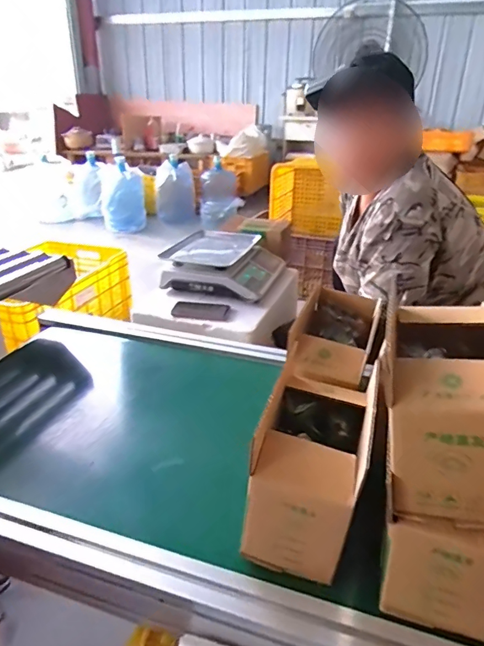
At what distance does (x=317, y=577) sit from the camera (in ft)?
1.552

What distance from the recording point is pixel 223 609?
0.473 meters

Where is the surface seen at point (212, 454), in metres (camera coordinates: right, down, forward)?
(-0.061, 0.266, 0.912)

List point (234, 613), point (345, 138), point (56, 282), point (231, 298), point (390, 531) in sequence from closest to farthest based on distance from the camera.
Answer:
point (390, 531)
point (234, 613)
point (345, 138)
point (56, 282)
point (231, 298)

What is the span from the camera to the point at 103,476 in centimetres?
89.3

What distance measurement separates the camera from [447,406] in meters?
0.341

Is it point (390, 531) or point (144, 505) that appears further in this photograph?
point (144, 505)

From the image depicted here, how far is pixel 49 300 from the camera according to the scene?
97.3 centimetres

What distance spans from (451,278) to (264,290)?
22.17 inches

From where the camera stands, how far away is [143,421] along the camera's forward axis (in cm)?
88.4

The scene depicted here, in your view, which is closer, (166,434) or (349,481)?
(349,481)

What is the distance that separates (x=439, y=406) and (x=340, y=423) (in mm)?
211

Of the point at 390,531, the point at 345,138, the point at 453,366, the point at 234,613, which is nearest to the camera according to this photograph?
the point at 453,366

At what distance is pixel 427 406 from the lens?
34.6cm

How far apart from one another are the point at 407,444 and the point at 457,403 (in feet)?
0.181

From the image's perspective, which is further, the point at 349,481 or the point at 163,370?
the point at 163,370

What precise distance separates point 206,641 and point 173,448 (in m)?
0.455

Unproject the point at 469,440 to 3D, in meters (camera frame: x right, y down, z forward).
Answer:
(0.177, 0.091, 0.343)

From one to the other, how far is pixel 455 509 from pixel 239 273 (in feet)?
3.286

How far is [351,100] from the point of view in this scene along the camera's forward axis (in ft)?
2.599

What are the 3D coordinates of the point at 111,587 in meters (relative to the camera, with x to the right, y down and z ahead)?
(-0.145, 0.294, 0.508)

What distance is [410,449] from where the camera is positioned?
0.370 m

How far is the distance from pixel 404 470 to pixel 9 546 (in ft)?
1.521
